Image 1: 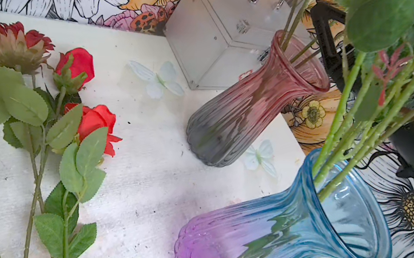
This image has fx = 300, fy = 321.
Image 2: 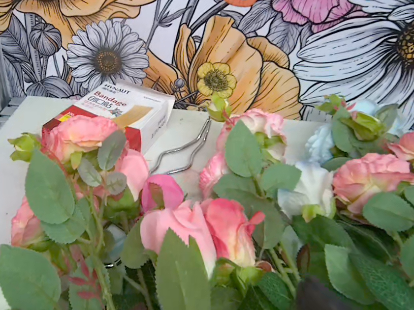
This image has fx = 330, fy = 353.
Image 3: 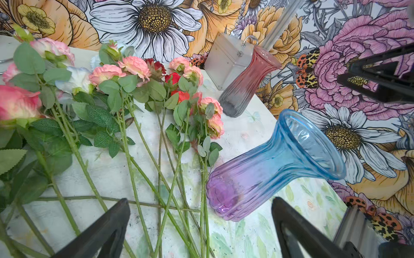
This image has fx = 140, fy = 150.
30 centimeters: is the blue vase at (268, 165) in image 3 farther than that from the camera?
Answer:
Nope.
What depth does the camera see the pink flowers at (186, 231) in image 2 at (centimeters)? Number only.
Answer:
23.8
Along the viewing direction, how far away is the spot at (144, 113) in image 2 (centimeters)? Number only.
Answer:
39.9
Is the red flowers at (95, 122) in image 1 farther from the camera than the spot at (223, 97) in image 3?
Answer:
Nope.
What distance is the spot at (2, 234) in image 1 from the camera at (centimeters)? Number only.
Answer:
28.6
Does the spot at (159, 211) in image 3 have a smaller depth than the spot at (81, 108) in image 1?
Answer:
Yep.
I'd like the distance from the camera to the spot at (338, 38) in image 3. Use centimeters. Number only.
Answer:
55.3
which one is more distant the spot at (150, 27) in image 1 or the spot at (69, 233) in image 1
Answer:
spot at (150, 27) in image 1
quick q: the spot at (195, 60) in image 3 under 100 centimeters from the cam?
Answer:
Yep.
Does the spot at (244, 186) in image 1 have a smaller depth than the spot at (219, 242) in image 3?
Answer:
Nope.
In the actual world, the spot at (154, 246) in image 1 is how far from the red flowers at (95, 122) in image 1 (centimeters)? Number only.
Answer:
16.7
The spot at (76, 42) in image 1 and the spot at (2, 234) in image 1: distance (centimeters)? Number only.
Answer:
30.8
